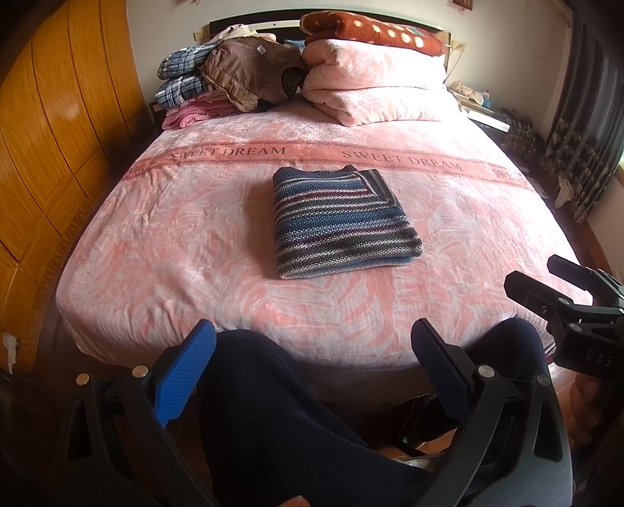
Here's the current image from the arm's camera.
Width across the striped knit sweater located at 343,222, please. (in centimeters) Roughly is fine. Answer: 26
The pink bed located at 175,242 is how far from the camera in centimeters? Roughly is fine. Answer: 48
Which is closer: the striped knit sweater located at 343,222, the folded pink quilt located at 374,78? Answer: striped knit sweater
